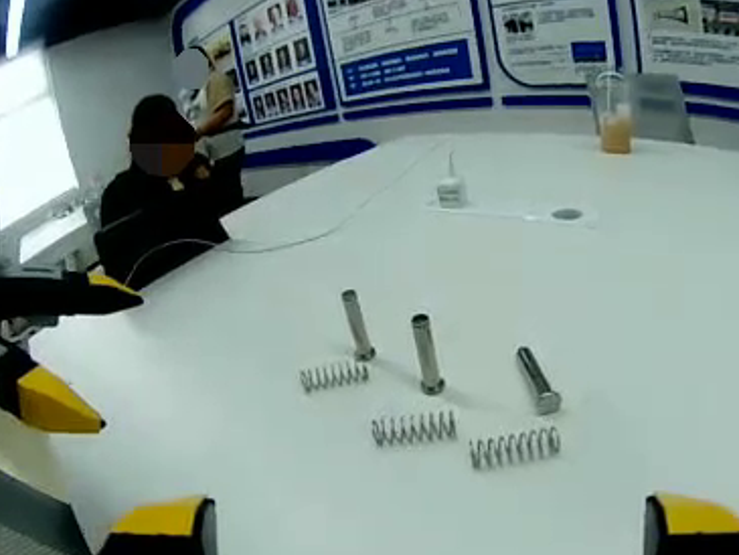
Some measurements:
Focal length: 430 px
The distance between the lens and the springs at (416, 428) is ten inches.
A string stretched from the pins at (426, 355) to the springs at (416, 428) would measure two inches.
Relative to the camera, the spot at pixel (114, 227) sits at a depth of twenty-two inches.
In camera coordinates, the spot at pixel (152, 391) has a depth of fourteen inches.
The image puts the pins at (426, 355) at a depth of eleven inches.
